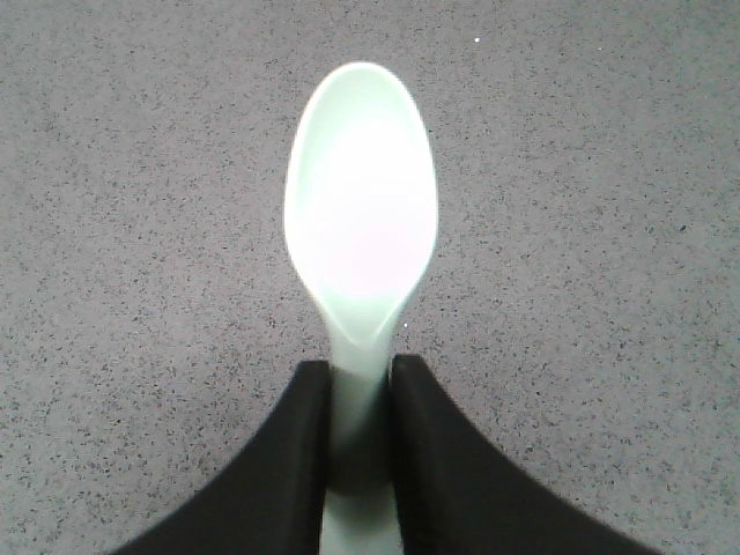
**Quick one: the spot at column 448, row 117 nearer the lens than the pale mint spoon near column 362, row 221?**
no

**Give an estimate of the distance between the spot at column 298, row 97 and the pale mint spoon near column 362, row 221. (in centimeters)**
41.0 centimeters

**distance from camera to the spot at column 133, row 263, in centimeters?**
42.5 centimeters

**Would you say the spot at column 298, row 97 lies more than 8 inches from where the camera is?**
yes

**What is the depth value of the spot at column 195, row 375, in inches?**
15.3 inches

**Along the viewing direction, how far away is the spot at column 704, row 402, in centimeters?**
38.9 centimeters

